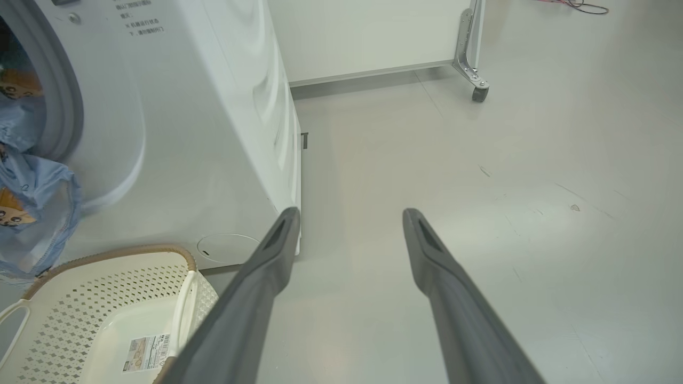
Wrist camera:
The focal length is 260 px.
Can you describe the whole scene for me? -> A white front-loading washing machine stands on the left with blue fabric hanging out of its open door, and a cream-coloured plastic basket sits on the floor below it. Two grey gripper fingers reach in from the bottom edge over a smooth, pale grey floor. In the background there is a white panel standing on a metal foot with a dark caster.
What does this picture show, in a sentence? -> It shows a gripper's view of a laundry spot, with a white washing machine, blue fabric spilling from it and a light plastic basket on a grey floor.
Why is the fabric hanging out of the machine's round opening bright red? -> It isn't red; the fabric hanging out is mostly light blue.
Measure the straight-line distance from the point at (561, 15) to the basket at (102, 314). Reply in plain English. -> About 201.9 cm apart.
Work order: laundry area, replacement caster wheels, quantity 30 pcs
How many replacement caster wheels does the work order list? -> The work order lists 30 pcs.
